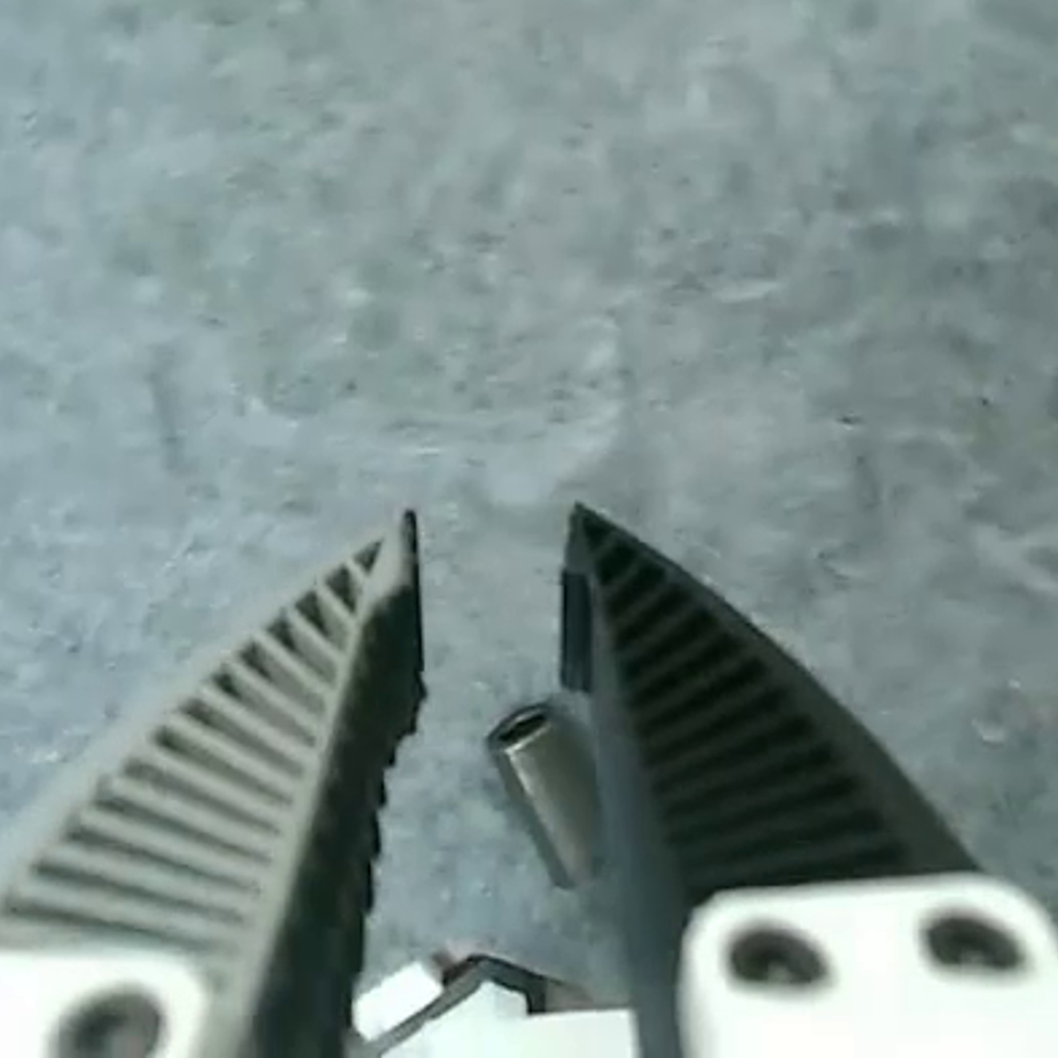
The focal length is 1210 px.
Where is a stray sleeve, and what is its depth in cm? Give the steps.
Position in the image: (549, 780)
Edges: (526, 703), (582, 885)
Apparent size = √((582 - 526)² + (885 - 703)²) = 190 px
Physical size ≈ 4.1 cm
Depth = focal length · physical size / apparent size = 1210 · 4.1 / 190 = 26.1 cm
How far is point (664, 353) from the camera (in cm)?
23.8
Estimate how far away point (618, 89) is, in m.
0.231
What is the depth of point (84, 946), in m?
0.078
